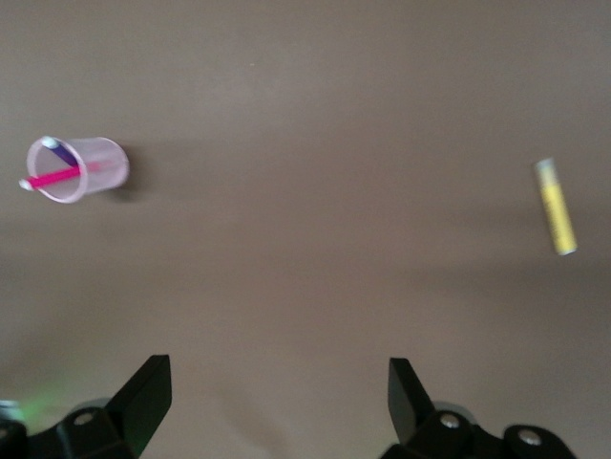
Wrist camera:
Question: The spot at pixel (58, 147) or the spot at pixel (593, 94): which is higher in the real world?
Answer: the spot at pixel (58, 147)

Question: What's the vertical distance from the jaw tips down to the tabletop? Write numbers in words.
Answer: four hundred one millimetres

